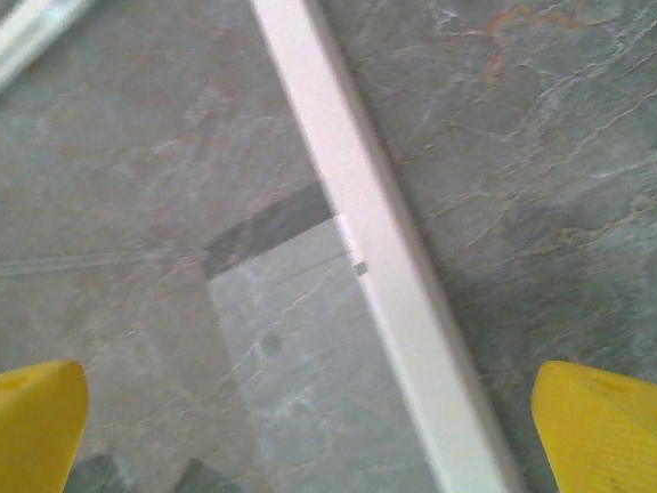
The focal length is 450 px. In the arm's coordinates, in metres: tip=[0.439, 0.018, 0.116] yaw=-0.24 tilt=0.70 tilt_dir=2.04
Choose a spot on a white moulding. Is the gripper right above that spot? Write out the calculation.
White moulding: at (470, 459)
Going straight down, the gripper lands at: (423, 316)
Offset right in the picture ~ 0.017 m
Offset up in the picture ~ -0.052 m
Picture right, in the arm's axes = (cos(yaw), sin(yaw)) = (cos(-0.24), sin(-0.24)) = (0.971, -0.238)
Picture up, in the arm's axes = (-sin(yaw), cos(yaw)) = (0.238, 0.971)
Move = offset right * picture right + offset up * picture up = 0.017 * (0.971, -0.238) + (-0.052) * (0.238, 0.971) = (0.004, -0.055) m
Target = tip + move = (0.439, 0.018) + (0.004, -0.055) = (0.443, -0.037) m
Distance to move = sqrt(0.004**2 + (-0.055)**2) = 0.055 m
Lined up (within 0.02 m)? 0.055 >= 0.02, so no
